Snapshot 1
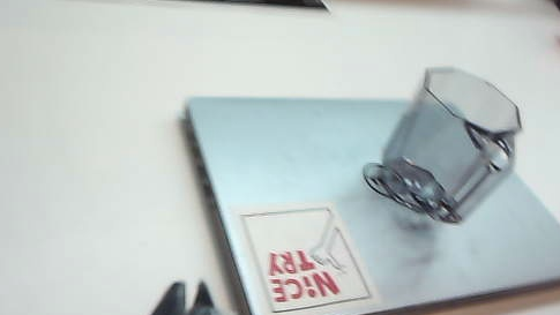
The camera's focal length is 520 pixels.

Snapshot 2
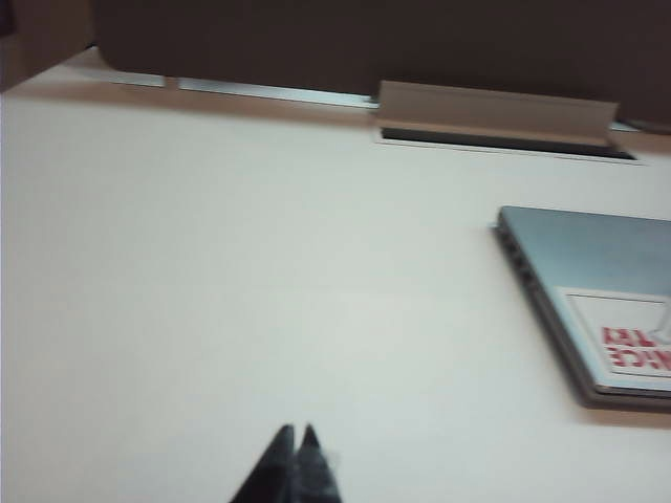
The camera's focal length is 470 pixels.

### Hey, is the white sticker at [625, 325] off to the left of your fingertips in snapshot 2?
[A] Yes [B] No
B

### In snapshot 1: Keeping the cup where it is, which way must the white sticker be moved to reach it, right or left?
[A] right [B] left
A

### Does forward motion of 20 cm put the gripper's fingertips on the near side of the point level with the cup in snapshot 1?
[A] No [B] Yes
B

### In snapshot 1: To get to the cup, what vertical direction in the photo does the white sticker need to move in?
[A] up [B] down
A

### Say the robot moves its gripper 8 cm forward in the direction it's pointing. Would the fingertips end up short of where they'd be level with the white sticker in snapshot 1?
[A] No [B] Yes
B

